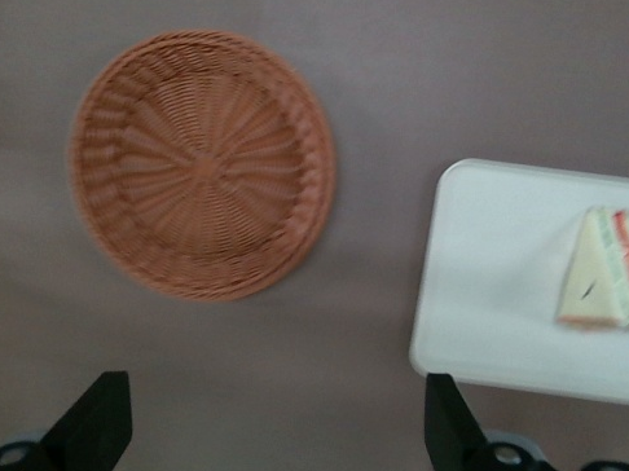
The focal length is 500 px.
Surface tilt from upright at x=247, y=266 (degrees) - 41°
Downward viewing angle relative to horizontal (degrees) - 78°
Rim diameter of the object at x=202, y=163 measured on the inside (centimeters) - 27.5 cm
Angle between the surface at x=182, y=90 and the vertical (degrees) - 89°
